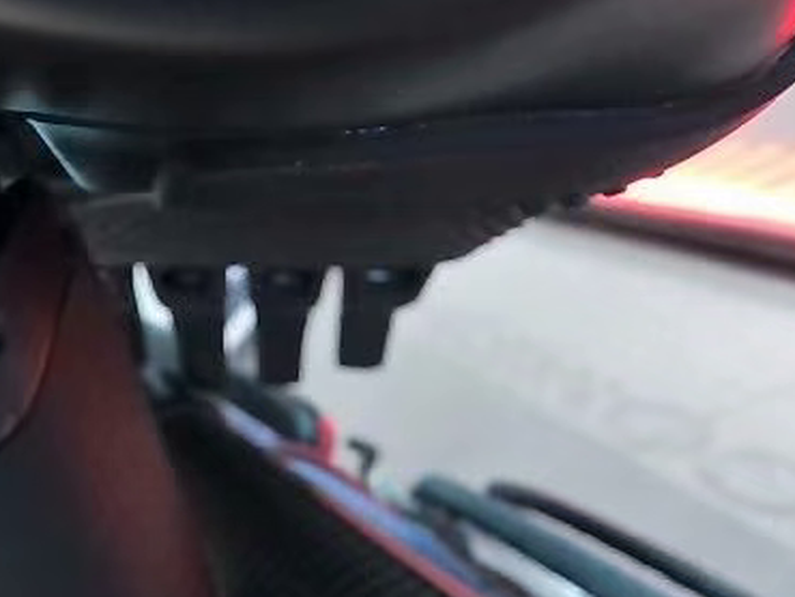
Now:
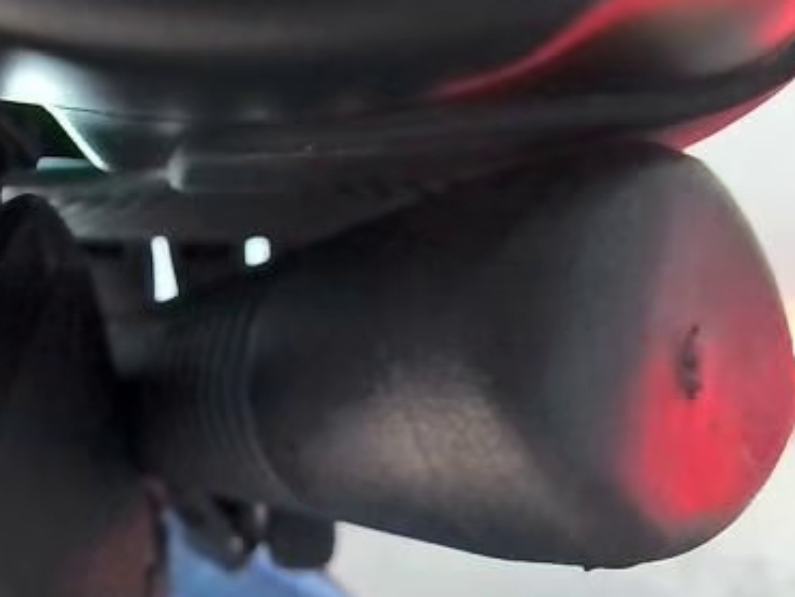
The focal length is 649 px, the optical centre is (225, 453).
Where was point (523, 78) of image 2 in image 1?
on the gripper
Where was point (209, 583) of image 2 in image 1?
hidden
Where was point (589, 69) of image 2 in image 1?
on the gripper
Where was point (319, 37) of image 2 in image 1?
on the gripper
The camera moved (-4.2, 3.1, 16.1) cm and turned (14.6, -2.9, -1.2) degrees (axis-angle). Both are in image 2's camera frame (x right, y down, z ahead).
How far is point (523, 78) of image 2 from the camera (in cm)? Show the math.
Same point in image 1: it moves with the camera, so can't triangulate
Depth by eye ≈ 5.0 cm
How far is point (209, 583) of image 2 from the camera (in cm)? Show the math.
Same point in image 1: hidden, so can't triangulate
Depth by eye ≈ 21.4 cm
